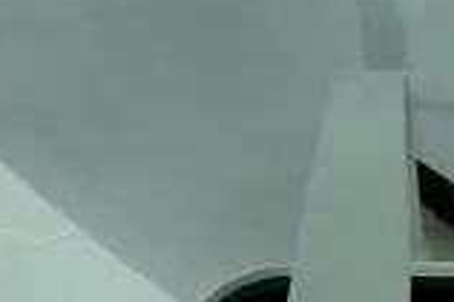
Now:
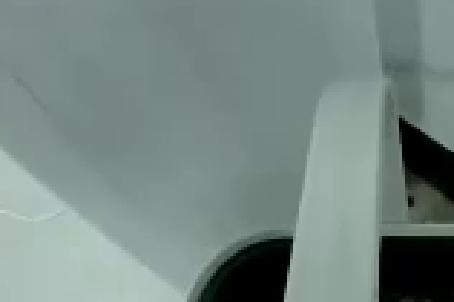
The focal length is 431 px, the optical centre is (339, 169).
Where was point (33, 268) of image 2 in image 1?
[43, 288]
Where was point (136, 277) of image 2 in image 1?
[144, 292]
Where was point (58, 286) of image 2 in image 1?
out of view
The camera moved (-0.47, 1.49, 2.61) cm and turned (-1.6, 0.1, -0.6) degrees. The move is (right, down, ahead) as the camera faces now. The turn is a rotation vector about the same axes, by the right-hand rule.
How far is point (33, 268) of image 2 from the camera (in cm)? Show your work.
Match in image 1: (43, 288)
Lens distortion: too large to triangulate
Estimated depth ≈ 56.0 cm
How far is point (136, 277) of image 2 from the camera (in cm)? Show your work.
Match in image 1: (144, 292)
Lens distortion: too large to triangulate
Estimated depth ≈ 51.9 cm
